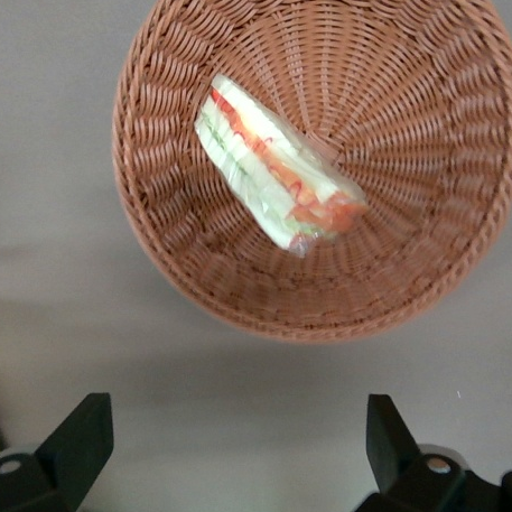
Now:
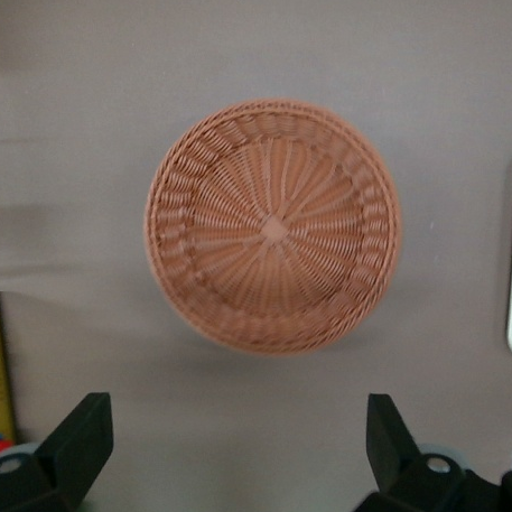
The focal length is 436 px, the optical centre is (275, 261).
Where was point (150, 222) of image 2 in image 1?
[125, 170]
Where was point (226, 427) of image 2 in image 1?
[276, 422]
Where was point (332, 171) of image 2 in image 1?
[401, 47]
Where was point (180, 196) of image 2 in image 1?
[165, 122]
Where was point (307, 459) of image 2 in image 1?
hidden
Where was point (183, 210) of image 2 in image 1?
[172, 143]
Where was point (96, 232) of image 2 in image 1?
[49, 193]
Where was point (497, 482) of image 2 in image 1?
on the gripper
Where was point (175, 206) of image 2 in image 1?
[159, 140]
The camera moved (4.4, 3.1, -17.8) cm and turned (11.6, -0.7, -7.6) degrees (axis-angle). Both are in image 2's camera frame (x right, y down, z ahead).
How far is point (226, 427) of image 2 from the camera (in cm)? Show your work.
In image 1: (276, 422)
Lens distortion: small
With the camera's turn undone = (276, 422) rotated by (-11.6, 0.7, 7.6) degrees = (252, 531)
Shift in y = 531 - 427 = 104 px
Pixels from centre = 531 - 261 = 270 px
Depth = (focal length × move down - pixels from centre × move ahead) / shift = (436 × 3.1 - 270 × (-17.8)) / 104 = (1351.6 - (-4806)) / 104 = 6157.6 / 104 = 59.2 cm
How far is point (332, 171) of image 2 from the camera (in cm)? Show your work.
In image 1: (401, 47)
Lens distortion: small
With the camera's turn undone = (401, 47) rotated by (-11.6, 0.7, 7.6) degrees = (418, 164)
Shift in x = 418 - 332 = 86 px
Pixels from centre = 418 - 275 = 143 px
Depth = (focal length × move right - pixels from centre × move ahead) / shift = (436 × 4.4 - 143 × (-17.8)) / 86 = (1918.4 - (-2545.4)) / 86 = 4463.8 / 86 = 51.9 cm
